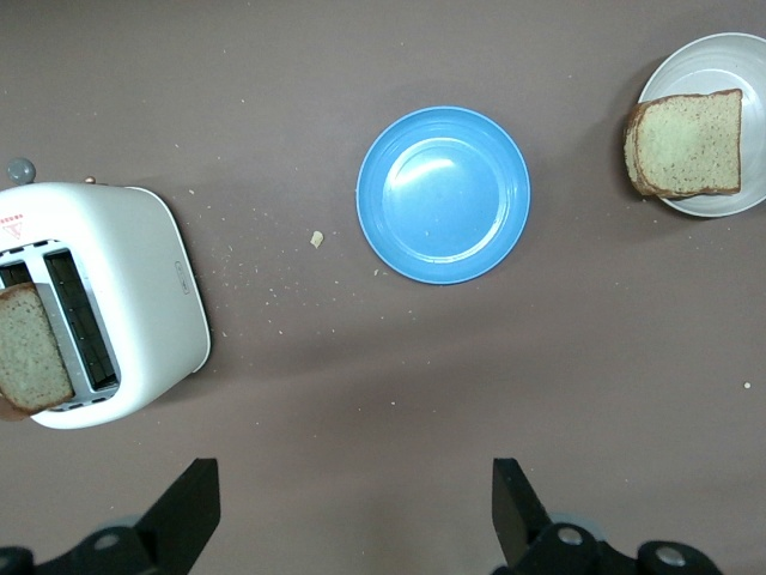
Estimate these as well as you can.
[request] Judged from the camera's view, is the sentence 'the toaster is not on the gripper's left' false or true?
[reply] false
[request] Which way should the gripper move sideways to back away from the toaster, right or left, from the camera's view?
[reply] right
